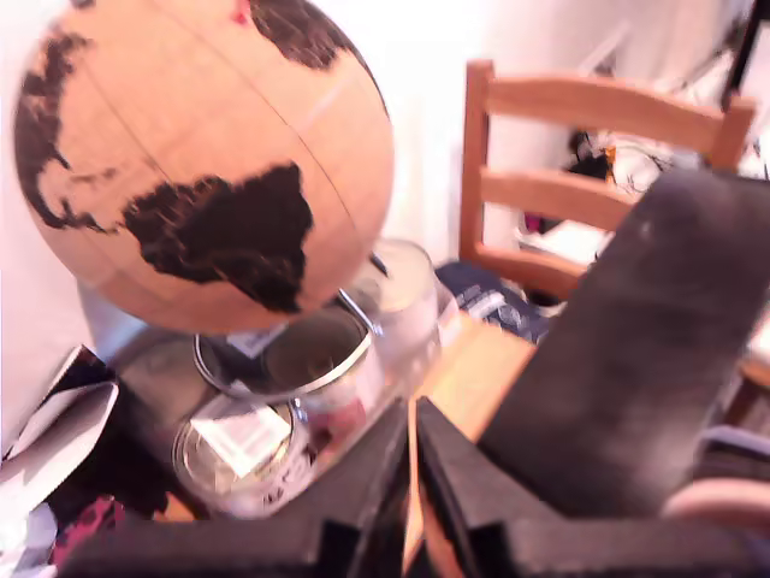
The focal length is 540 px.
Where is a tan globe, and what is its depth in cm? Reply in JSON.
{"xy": [203, 155], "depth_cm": 27.2}
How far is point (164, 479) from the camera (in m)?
0.51
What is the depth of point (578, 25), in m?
1.01
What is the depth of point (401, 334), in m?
0.51
